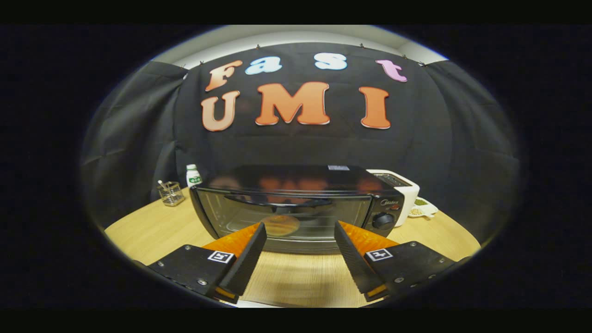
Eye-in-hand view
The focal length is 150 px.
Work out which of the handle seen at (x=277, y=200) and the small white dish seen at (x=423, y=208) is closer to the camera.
handle
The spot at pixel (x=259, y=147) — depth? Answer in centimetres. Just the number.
77
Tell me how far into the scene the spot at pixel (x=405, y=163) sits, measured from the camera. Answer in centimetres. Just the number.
69
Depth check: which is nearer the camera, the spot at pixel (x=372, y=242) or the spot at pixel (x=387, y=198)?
spot at pixel (x=372, y=242)
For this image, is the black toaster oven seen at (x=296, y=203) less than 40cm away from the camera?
yes
